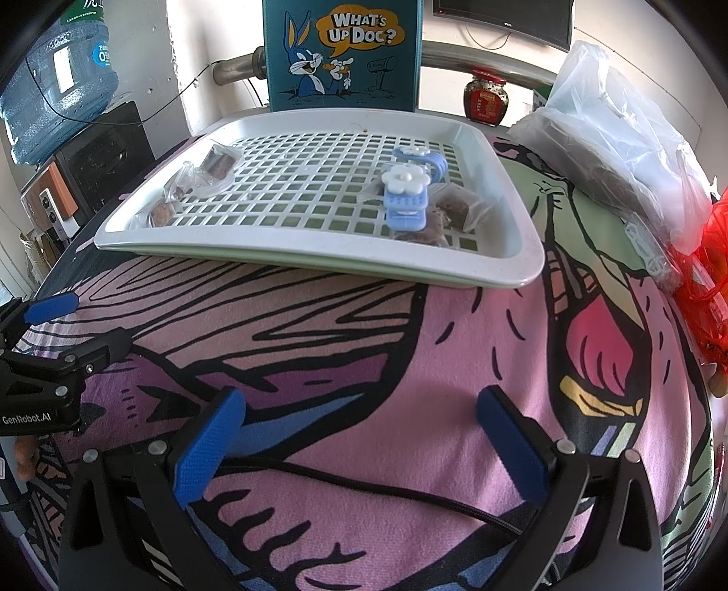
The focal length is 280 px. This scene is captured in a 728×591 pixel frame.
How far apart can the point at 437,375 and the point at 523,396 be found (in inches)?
1.73

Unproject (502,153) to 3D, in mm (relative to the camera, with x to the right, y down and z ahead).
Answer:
(176, -191, 276)

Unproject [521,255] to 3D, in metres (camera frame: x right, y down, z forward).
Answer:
(0.076, -0.025, 0.116)

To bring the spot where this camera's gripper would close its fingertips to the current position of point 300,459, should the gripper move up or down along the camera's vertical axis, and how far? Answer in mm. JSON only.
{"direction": "down", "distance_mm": 24}

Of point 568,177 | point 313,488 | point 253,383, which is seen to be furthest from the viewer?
point 568,177

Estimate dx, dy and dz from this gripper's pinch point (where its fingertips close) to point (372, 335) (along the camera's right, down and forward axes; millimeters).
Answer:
(4, -23, 2)

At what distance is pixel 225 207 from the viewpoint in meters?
0.184

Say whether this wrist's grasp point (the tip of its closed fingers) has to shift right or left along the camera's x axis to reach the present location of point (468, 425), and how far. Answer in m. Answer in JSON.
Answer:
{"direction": "right", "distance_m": 0.044}

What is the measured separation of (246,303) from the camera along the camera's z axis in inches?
5.68

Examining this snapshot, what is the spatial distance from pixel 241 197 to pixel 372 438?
0.192 metres

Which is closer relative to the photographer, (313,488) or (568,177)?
(313,488)

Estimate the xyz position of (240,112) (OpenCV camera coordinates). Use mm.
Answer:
(-259, -422, 454)

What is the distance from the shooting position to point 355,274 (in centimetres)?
15.5

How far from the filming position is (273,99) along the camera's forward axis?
371 mm

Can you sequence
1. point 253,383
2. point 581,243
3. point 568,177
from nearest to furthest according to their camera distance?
1. point 253,383
2. point 581,243
3. point 568,177

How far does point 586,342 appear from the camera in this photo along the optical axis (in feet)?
0.404

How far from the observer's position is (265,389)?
0.378 ft

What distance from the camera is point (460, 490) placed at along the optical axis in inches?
3.42

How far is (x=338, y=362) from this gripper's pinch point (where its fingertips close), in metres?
0.017

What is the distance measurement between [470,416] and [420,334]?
0.045 meters

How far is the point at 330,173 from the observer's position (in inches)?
8.19

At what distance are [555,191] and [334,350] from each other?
0.281 m

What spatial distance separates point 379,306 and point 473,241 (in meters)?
0.073

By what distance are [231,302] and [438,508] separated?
14.3 cm

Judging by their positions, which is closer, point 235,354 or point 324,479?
point 324,479

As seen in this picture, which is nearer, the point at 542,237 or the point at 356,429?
the point at 356,429

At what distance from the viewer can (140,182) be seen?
0.881 ft
